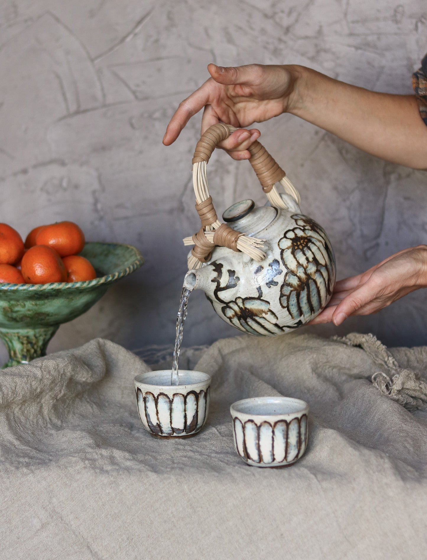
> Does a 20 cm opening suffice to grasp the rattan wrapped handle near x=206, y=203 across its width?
Yes
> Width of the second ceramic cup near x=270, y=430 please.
7.4 cm
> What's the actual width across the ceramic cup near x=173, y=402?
7.8 cm
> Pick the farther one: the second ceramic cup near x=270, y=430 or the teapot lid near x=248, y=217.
The teapot lid
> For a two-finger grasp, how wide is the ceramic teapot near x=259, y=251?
16.3 cm
